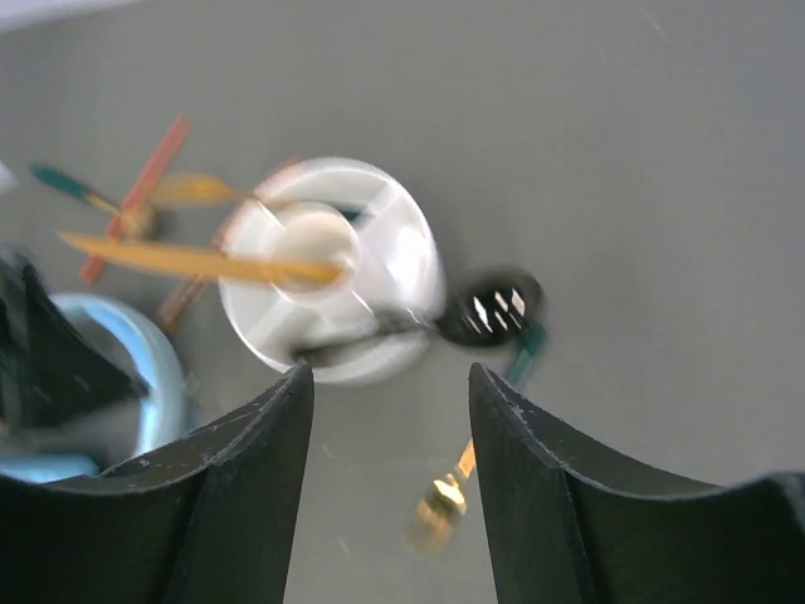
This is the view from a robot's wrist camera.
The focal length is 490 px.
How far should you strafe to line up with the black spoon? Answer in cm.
right by 5.6
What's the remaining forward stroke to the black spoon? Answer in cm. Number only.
10.2
